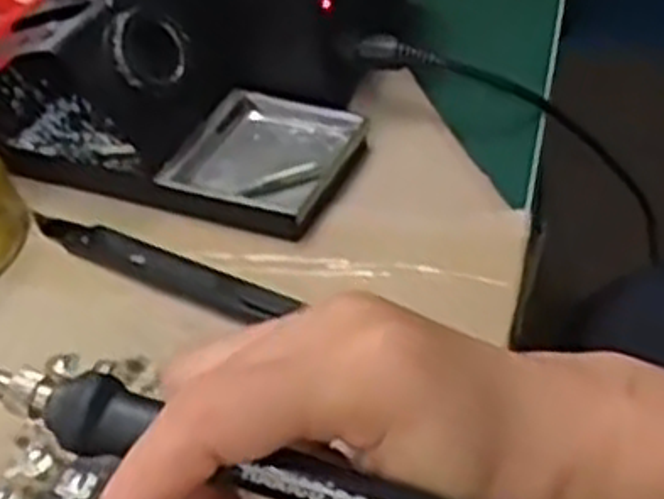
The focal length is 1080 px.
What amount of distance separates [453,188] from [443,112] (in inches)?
2.38

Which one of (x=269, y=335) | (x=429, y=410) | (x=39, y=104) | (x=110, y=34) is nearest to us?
(x=429, y=410)

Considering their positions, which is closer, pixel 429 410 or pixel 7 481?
pixel 429 410

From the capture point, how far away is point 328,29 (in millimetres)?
482

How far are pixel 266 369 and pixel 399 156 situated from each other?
21.2 cm

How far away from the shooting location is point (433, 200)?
0.449m

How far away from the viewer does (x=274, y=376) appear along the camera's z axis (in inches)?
10.98

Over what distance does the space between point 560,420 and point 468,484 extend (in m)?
0.036

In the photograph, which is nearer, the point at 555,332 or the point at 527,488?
the point at 527,488

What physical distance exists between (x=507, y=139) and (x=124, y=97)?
0.554 ft

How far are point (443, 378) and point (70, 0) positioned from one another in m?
0.289

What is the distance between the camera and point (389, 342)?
280 millimetres

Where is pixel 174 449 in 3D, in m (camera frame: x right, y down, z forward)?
(-0.038, 0.049, 0.269)

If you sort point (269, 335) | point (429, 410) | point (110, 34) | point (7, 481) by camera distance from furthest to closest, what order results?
point (110, 34), point (7, 481), point (269, 335), point (429, 410)

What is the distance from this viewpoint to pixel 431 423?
269 millimetres

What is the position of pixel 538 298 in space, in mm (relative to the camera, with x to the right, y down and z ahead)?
(218, 52, 1129)

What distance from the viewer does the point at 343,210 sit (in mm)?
454

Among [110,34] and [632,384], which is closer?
[632,384]

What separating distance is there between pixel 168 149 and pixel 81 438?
199mm

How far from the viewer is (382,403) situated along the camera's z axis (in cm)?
26.9

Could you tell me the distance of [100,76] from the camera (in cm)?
44.9

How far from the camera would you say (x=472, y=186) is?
449 mm

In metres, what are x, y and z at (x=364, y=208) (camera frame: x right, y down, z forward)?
(0.014, -0.017, 0.452)
